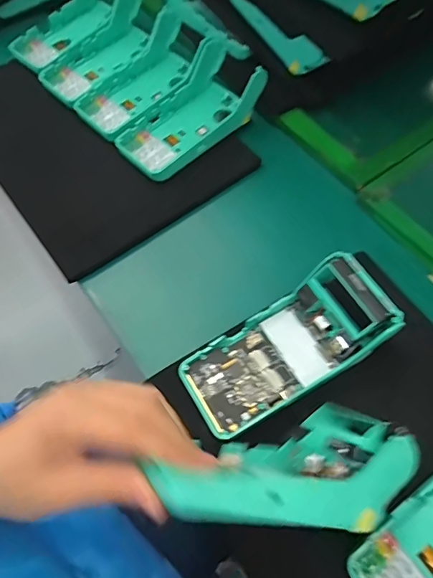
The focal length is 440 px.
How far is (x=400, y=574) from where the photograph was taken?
0.30 metres

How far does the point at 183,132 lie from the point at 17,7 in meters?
0.36

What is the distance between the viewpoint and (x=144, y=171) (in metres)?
0.48

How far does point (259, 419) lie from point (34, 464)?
16.9cm

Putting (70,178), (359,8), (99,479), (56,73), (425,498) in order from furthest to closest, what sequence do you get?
(70,178) → (56,73) → (359,8) → (425,498) → (99,479)

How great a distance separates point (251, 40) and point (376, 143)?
0.677 ft

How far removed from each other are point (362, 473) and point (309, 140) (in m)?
0.36

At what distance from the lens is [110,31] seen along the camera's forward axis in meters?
0.58

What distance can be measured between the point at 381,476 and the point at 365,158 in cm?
33.6

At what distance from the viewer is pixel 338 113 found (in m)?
0.52

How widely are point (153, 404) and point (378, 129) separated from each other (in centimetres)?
41.3

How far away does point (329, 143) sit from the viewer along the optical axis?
490 millimetres

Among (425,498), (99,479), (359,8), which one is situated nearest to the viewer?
(99,479)

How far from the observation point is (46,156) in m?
0.63

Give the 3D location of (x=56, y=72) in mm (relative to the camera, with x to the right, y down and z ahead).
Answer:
(-204, -277, 556)

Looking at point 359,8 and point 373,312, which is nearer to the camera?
point 373,312

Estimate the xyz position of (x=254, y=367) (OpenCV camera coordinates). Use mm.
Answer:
(32, 66, 367)

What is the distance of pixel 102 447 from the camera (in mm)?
231

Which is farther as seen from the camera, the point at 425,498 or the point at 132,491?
the point at 425,498

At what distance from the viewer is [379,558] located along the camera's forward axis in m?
0.31

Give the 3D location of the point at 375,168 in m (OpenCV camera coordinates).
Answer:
(0.171, -0.129, 0.468)

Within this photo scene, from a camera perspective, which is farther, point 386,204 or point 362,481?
point 386,204

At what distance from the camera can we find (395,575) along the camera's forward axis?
30.4 centimetres
